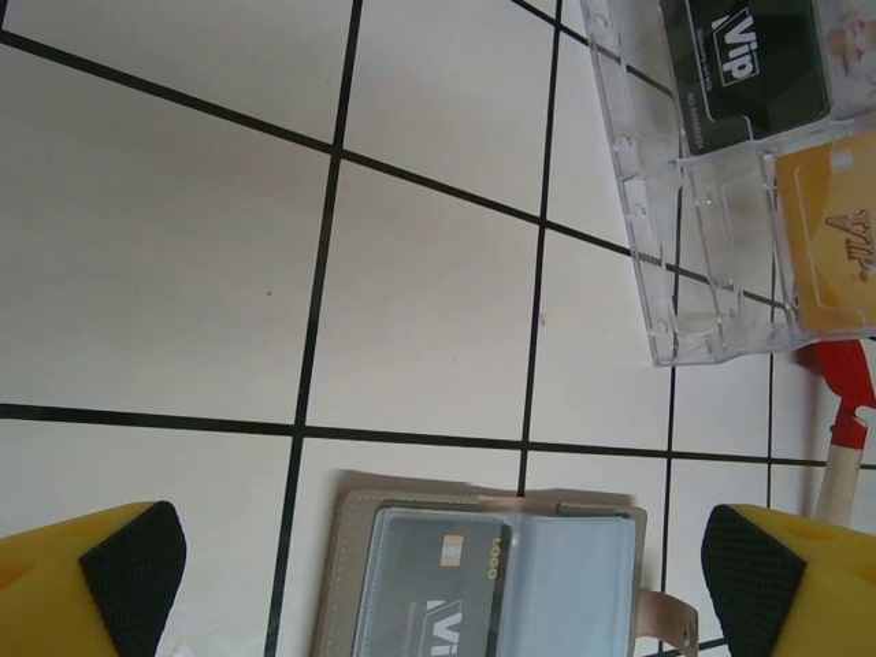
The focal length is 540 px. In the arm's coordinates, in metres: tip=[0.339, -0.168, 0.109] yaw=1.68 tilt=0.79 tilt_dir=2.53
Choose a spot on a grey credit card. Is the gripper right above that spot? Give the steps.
Grey credit card: at (433, 589)
Going straight down, the gripper lands at: (274, 462)
Error right in the image: about 0.056 m
Error up in the image: about -0.048 m
Image right, in the arm's axes = (cos(yaw), sin(yaw)) = (cos(1.68), sin(1.68)) = (-0.109, 0.994)
Image up, in the arm's axes = (-sin(yaw), cos(yaw)) = (-0.994, -0.109)
Move = error right * image right + error up * image up = 0.056 * (-0.109, 0.994) + (-0.048) * (-0.994, -0.109) = (0.042, 0.061) m
New position = tip + move = (0.339, -0.168) + (0.042, 0.061) = (0.381, -0.107) m
Length of the move = sqrt(0.042^2 + 0.061^2) = 0.074 m
Lined up (within 0.02 m)? 0.074 >= 0.02, so no
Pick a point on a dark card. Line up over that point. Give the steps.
Dark card: at (746, 55)
Going straight down, the gripper lands at: (274, 462)
Error right in the image: about 0.192 m
Error up in the image: about 0.174 m
Image right, in the arm's axes = (cos(yaw), sin(yaw)) = (cos(1.68), sin(1.68)) = (-0.109, 0.994)
Image up, in the arm's axes = (-sin(yaw), cos(yaw)) = (-0.994, -0.109)
Move = error right * image right + error up * image up = 0.192 * (-0.109, 0.994) + 0.174 * (-0.994, -0.109) = (-0.194, 0.172) m
New position = tip + move = (0.339, -0.168) + (-0.194, 0.172) = (0.145, 0.004) m
Length of the move = sqrt((-0.194)^2 + 0.172^2) = 0.259 m
Lined up already (within 0.02 m)? 0.259 >= 0.02, so no
